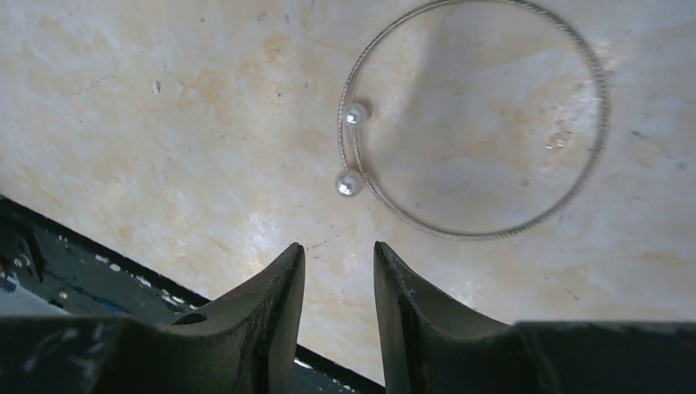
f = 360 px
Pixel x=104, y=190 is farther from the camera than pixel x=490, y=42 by 0.13m.
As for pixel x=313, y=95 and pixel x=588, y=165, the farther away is pixel x=313, y=95.
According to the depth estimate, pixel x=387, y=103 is 0.16m from the camera.
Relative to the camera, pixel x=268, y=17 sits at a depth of 0.16m.
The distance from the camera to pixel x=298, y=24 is 0.16m.
